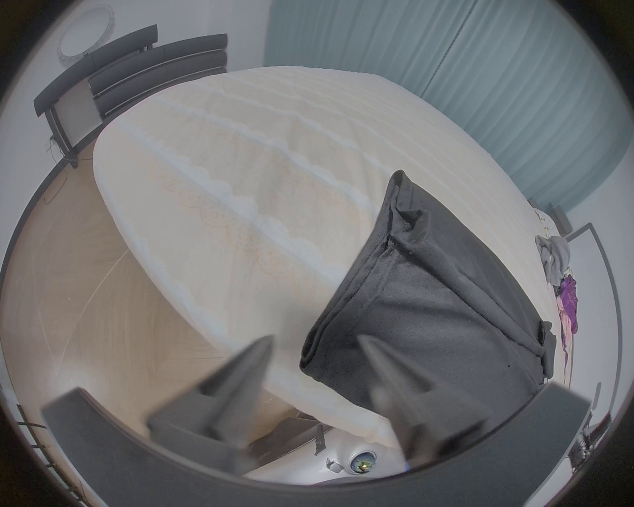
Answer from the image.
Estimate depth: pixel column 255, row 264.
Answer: Roughly 0.107 m.
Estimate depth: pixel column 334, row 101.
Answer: Roughly 0.258 m.
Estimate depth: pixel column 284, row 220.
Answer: Roughly 0.124 m.
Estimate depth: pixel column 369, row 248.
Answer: Roughly 0.132 m.
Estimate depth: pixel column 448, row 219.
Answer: Roughly 0.174 m.
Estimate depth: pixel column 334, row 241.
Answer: Roughly 0.128 m.
